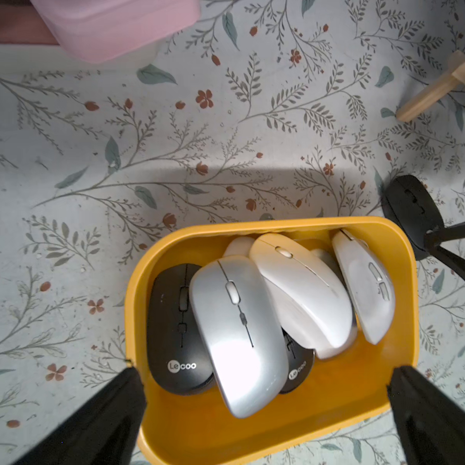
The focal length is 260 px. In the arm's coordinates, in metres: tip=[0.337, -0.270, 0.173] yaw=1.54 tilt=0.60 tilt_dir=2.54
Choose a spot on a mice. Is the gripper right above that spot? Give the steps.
Mice: pixel (239, 334)
Where the gripper would land: (220, 316)
Offset right in the image ≈ 0.012 m
Offset up in the image ≈ -0.013 m
Image right, in the arm's axes = (cos(yaw), sin(yaw)) = (cos(1.54), sin(1.54)) = (0.031, 1.000)
Image up, in the arm's axes = (-sin(yaw), cos(yaw)) = (-1.000, 0.031)
Move = offset right × image right + offset up × image up = 0.012 × (0.031, 1.000) + (-0.013) × (-1.000, 0.031) = (0.013, 0.012) m
Goal = tip + move = (0.337, -0.270) + (0.013, 0.012) = (0.350, -0.258) m
Distance to move = √(0.013² + 0.012²) = 0.018 m
Lined up (within 0.02 m)? 0.018 < 0.02, so yes
